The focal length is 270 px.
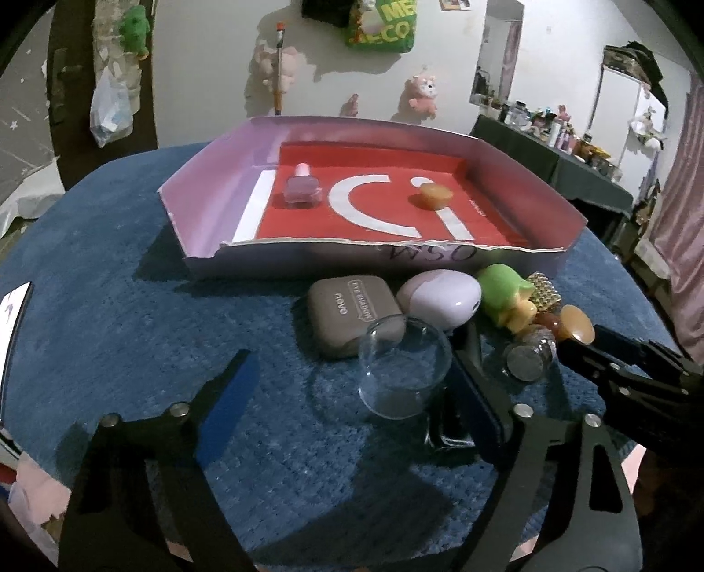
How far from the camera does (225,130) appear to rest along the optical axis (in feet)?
3.793

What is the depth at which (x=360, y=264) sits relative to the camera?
6.35 inches

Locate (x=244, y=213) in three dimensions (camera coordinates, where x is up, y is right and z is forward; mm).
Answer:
(62, -97, 233)

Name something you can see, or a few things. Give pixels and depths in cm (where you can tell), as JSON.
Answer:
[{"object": "clear glass cup", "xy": [405, 370]}, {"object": "black-capped bottle", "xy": [449, 436], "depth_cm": 9.8}, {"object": "pink nail polish bottle", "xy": [302, 189], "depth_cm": 24.1}, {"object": "lilac egg-shaped case", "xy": [440, 297], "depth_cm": 14.0}, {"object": "shallow purple box", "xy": [220, 176], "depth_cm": 21.6}, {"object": "grey eye shadow case", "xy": [348, 313], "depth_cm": 14.0}]

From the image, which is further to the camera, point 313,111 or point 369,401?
point 313,111

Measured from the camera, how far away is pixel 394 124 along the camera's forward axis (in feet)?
0.999

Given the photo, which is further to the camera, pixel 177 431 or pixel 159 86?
pixel 159 86

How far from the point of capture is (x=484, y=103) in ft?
4.096

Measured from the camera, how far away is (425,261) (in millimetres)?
164

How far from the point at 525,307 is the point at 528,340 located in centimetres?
2.7

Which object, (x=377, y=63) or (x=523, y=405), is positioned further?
(x=377, y=63)

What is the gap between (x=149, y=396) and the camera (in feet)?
0.345

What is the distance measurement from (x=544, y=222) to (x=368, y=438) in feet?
0.843

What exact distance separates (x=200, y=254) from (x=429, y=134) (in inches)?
12.27

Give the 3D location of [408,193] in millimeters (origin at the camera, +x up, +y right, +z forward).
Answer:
(101, 67, 296)

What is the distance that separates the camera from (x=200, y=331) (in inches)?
5.51

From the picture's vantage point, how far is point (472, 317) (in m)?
0.154

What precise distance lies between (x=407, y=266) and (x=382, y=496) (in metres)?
0.130
